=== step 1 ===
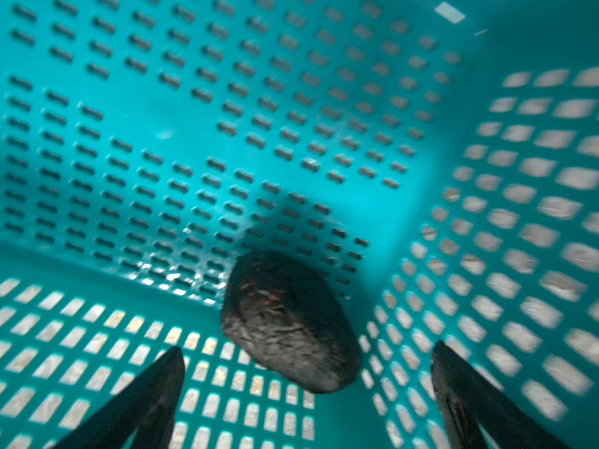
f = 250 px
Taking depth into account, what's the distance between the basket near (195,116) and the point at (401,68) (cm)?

approximately 10.3 cm

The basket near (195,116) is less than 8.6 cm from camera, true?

no

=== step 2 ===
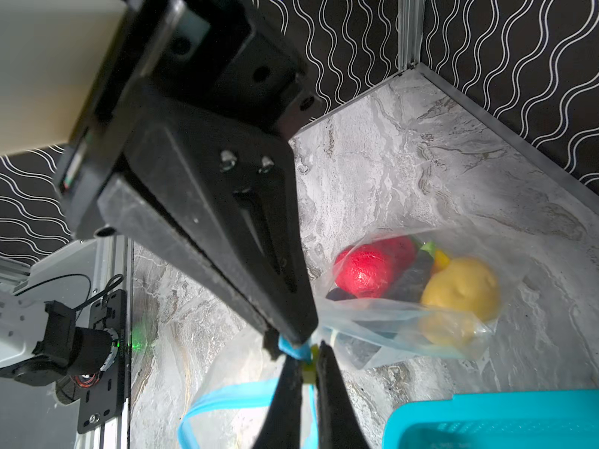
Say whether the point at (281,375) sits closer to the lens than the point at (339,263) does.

yes

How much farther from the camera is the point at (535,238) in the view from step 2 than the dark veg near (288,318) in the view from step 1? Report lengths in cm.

20.1 cm

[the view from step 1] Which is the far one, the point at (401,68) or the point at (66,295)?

the point at (66,295)

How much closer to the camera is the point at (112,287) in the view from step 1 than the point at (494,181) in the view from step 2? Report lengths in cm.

21.1 cm

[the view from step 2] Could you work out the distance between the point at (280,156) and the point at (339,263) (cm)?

approximately 28.5 cm

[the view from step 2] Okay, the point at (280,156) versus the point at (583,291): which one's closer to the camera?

the point at (280,156)

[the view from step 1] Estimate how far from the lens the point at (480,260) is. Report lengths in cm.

approximately 11.0 cm

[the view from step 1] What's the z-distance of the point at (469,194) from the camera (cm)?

approximately 12.0 cm

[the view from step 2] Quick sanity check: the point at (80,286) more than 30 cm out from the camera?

yes

